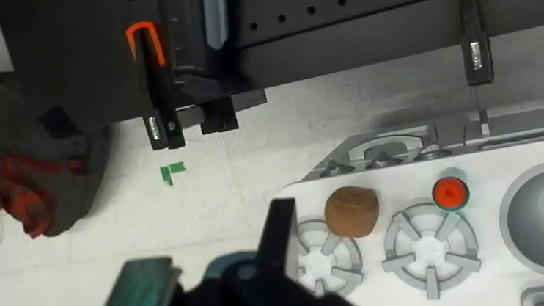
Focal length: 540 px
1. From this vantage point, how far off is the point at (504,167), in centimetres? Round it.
71 centimetres.
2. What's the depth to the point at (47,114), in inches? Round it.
22 inches.
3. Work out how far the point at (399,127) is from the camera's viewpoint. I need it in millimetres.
1206 millimetres.
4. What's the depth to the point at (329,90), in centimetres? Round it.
124 centimetres.
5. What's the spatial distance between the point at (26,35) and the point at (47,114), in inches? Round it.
3 inches.
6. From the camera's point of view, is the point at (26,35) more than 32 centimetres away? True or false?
True.
